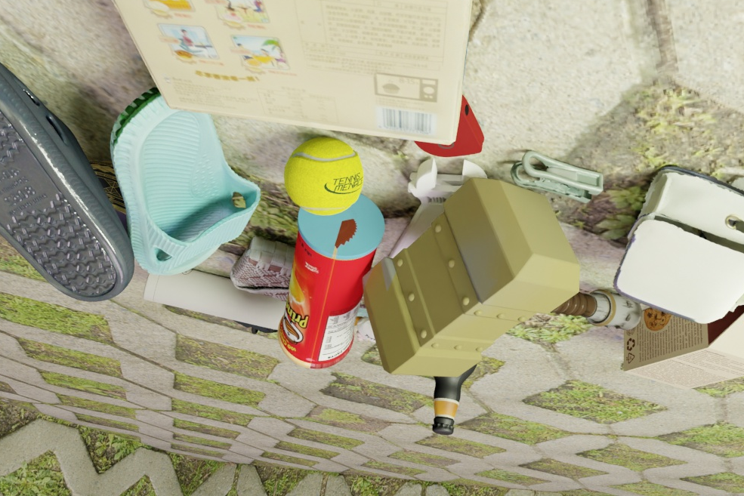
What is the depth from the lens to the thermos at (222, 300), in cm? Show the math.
Edge pixels: (147, 279), (283, 312)
Real size across the line of sight: about 18.8 cm
Size in the image = sqrt((283 - 147)^2 + (312 - 279)^2) = 140 px
Focal length: about 690 px
Depth = focal length * real size / size in the image = 690 * 18.8 / 140 = 92.7 cm
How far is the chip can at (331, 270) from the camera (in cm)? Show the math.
Edge pixels: (359, 195), (328, 367)
Real size across the line of sight: about 18.1 cm
Size in the image = sqrt((359 - 328)^2 + (367 - 195)^2) = 175 px
Depth = focal length * real size / size in the image = 690 * 18.1 / 175 = 71.4 cm
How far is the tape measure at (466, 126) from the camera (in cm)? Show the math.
Edge pixels: (417, 146), (467, 100)
Real size across the line of sight: about 5.2 cm
Size in the image = sqrt((467 - 417)^2 + (146 - 100)^2) = 68 px
Depth = focal length * real size / size in the image = 690 * 5.2 / 68 = 52.8 cm
